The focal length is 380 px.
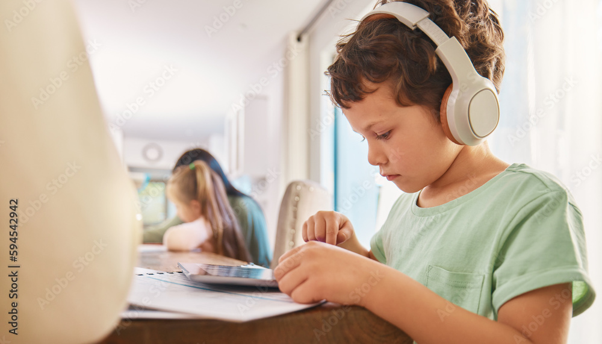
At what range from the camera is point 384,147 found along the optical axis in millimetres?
675

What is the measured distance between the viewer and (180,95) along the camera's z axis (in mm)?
4363

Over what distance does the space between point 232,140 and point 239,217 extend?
2565 mm

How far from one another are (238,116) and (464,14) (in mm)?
3931

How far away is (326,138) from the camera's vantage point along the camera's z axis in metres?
2.81

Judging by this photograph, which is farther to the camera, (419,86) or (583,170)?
(583,170)

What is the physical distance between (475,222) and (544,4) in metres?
0.88

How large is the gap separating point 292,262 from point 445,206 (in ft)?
1.27

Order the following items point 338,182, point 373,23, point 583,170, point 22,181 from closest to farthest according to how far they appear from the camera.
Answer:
point 22,181, point 373,23, point 583,170, point 338,182

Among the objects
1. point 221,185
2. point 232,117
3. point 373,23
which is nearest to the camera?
point 373,23

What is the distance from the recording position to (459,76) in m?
0.58

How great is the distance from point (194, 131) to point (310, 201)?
5150 millimetres

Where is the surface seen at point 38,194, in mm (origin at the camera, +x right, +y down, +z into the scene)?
(-169, 15, 243)

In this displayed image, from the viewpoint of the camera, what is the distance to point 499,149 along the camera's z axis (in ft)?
3.99

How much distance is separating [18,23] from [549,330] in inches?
22.7

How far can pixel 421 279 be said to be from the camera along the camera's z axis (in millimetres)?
633

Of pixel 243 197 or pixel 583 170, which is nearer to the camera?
pixel 583 170

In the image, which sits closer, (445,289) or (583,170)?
(445,289)

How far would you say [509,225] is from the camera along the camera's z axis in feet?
1.68

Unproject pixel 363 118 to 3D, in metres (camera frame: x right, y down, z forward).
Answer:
(0.11, -0.09, 0.67)

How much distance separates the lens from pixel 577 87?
100 centimetres

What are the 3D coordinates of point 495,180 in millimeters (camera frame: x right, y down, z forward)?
(317, 14, 621)

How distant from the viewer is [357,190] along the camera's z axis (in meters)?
2.33
